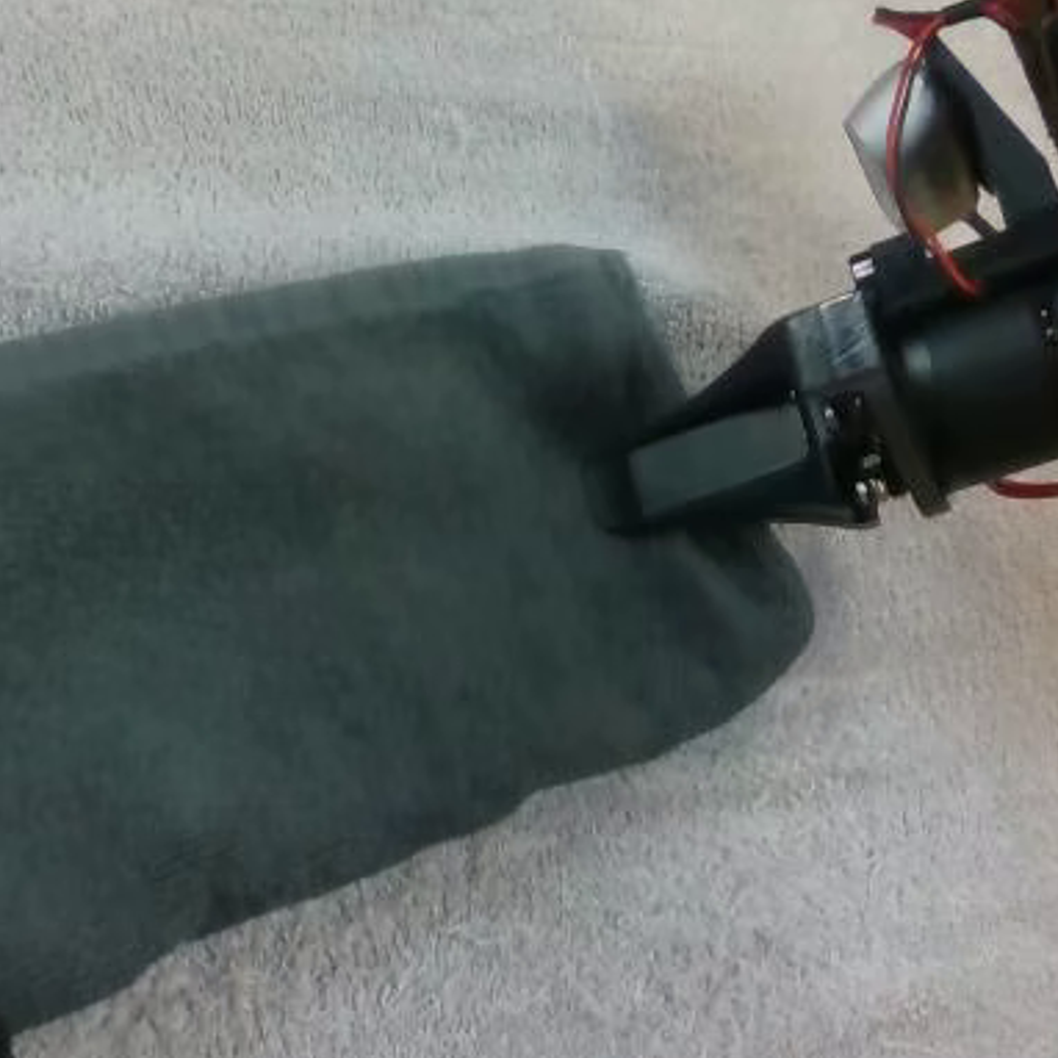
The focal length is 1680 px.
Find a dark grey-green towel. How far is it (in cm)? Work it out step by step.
Position in the image: (109, 638)
Edge pixels: (122, 320), (345, 878)
Size in the image = √((345 − 122)² + (878 − 320)²) = 601 px
Actual size ≈ 14.4 cm
Depth = focal length × actual size ÷ size in the image = 1680 × 14.4 ÷ 601 = 40.3 cm
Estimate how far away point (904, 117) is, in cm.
42.2
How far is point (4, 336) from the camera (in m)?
0.390
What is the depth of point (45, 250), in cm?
40.4
